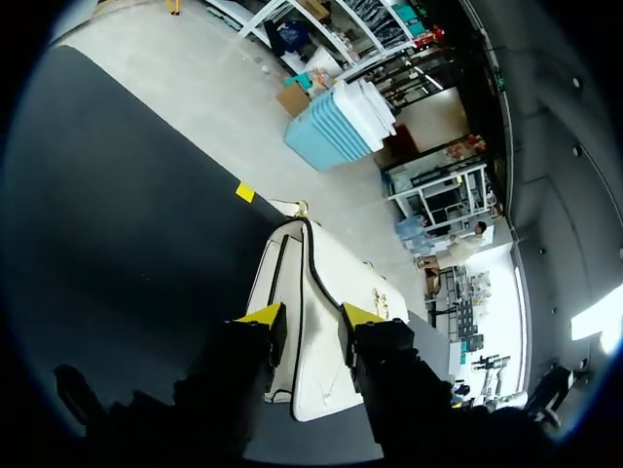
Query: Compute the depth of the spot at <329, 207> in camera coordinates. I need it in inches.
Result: From the viewpoint of this photo, the spot at <329, 207> is 71.7 inches away.
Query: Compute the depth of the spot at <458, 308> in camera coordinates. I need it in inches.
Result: From the viewpoint of this photo, the spot at <458, 308> is 161.9 inches away.
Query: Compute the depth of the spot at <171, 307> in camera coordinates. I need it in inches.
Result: From the viewpoint of this photo, the spot at <171, 307> is 3.9 inches away.
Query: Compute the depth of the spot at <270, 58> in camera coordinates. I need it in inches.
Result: From the viewpoint of this photo, the spot at <270, 58> is 67.5 inches away.
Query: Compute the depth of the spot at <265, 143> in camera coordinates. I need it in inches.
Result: From the viewpoint of this photo, the spot at <265, 143> is 53.7 inches away.
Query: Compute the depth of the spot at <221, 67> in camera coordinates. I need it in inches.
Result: From the viewpoint of this photo, the spot at <221, 67> is 45.3 inches away.
